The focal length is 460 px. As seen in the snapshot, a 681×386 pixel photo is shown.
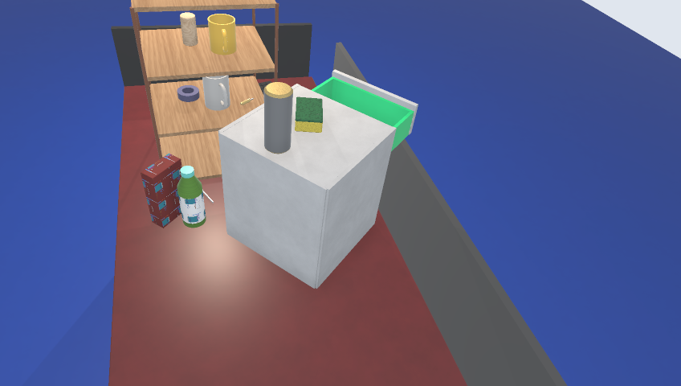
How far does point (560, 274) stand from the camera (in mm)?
2242

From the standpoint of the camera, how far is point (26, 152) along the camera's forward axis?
246.9cm

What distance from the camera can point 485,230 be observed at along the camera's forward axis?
2411mm

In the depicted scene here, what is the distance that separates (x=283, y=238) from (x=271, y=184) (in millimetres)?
144

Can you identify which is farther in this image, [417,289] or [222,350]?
[417,289]

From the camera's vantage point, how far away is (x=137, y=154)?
52.72 inches

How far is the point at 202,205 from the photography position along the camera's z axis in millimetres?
1135

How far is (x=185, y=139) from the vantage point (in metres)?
1.400

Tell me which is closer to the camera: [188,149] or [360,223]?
[360,223]

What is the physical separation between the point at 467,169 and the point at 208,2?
2089 millimetres

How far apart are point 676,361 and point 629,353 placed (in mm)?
201

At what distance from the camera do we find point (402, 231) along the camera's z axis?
1362 millimetres

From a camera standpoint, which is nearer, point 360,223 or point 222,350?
point 222,350

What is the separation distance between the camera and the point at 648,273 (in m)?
2.313

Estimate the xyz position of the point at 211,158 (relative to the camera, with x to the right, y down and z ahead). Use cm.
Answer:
(-37.6, -10.0, 134.7)

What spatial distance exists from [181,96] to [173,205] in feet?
1.040

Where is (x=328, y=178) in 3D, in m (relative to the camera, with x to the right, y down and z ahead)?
(-0.024, -0.027, 0.879)
